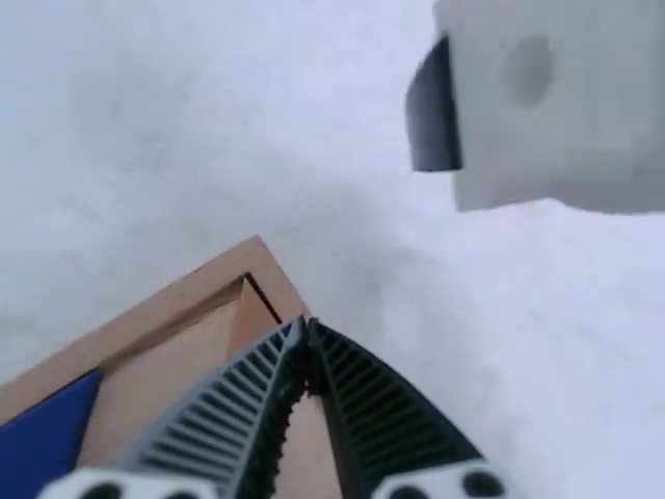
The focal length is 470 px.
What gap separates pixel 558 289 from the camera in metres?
0.17

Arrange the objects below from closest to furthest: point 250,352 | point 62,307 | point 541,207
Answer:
point 250,352 → point 62,307 → point 541,207

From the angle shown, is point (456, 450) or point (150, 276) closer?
point (456, 450)

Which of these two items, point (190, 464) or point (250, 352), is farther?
point (250, 352)

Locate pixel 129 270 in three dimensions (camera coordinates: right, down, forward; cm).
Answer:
(-6.7, 0.7, 15.5)

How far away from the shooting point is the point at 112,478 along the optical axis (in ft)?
0.24

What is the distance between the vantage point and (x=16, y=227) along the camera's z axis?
154mm

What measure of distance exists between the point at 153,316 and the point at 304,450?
63 millimetres

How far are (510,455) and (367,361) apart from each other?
8.1 centimetres

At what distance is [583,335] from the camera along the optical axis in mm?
168

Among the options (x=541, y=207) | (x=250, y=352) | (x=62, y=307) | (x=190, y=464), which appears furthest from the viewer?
(x=541, y=207)

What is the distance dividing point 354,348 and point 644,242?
5.33 inches

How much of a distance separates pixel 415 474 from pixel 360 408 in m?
0.02

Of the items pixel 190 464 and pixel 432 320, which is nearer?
pixel 190 464

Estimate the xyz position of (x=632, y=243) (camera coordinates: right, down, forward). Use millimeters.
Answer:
(114, -2, 179)

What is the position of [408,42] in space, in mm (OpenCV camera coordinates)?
(31, -85, 192)

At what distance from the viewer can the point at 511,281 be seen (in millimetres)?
170

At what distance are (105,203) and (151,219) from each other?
0.02 m

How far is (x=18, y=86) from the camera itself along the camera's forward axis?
0.549 ft

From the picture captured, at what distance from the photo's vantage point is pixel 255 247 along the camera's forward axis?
156 millimetres

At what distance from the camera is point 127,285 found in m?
0.15

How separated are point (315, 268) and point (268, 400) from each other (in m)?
0.07

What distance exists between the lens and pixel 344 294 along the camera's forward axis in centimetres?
16.2
